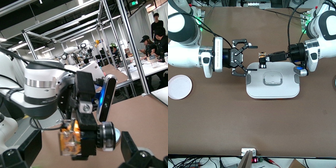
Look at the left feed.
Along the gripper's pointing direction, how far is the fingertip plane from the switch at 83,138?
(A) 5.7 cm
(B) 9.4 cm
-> (A)
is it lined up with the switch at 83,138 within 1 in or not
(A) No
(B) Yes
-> (A)
